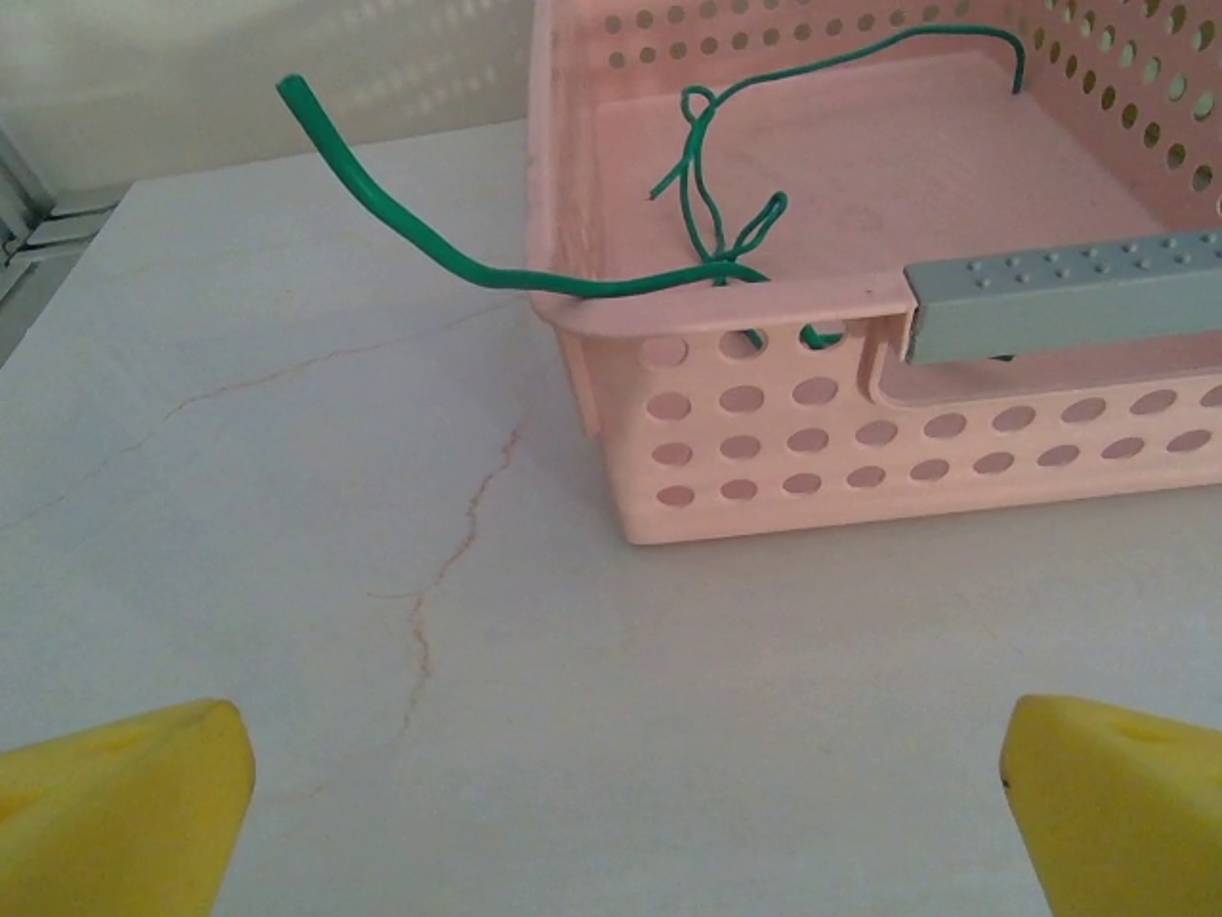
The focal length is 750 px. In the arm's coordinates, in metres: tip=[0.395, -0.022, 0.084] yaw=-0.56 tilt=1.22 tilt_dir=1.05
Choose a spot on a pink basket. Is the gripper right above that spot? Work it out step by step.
Pink basket: pixel (841, 488)
Spot straight below the gripper: (662, 890)
Error right in the picture ≈ 0.046 m
Error up in the picture ≈ 0.074 m
Picture right, in the arm's axes = (cos(yaw), sin(yaw)) = (cos(-0.56), sin(-0.56)) = (0.847, -0.531)
Picture up, in the arm's axes = (-sin(yaw), cos(yaw)) = (0.531, 0.847)
Move = error right * picture right + error up * picture up = 0.046 * (0.847, -0.531) + 0.074 * (0.531, 0.847) = (0.078, 0.038) m
New position = tip + move = (0.395, -0.022) + (0.078, 0.038) = (0.473, 0.016) m
Length of the move = sqrt(0.078^2 + 0.038^2) = 0.087 m
Lined up (within 0.02 m)? 0.087 >= 0.02, so no
